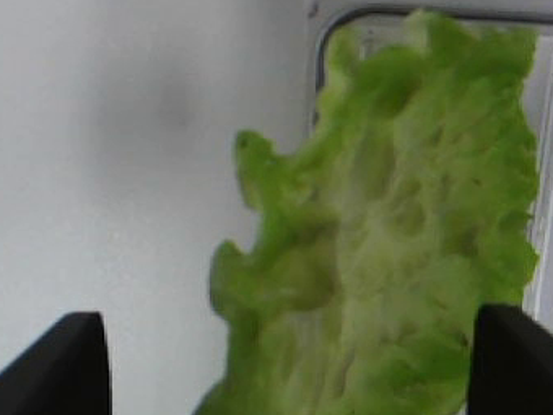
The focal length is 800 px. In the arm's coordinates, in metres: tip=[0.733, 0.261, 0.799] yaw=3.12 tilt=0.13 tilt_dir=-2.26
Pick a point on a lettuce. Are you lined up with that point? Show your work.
Lettuce: pixel (396, 215)
Where the gripper would land: (285, 366)
Gap right in the image ≈ 0.024 m
Gap up in the image ≈ 0.012 m
Image right, in the arm's axes = (cos(yaw), sin(yaw)) = (cos(3.12), sin(3.12)) = (-1.000, 0.022)
Image up, in the arm's axes = (-sin(yaw), cos(yaw)) = (-0.022, -1.000)
Move = gap right · image right + gap up · image up = 0.024 · (-1.000, 0.022) + 0.012 · (-0.022, -1.000) = (-0.024, -0.011) m
New position = tip + move = (0.733, 0.261) + (-0.024, -0.011) = (0.709, 0.250) m
Distance to move = √((-0.024)² + (-0.011)²) = 0.026 m
Lined up (within 0.02 m)? 0.026 ≥ 0.02, so no
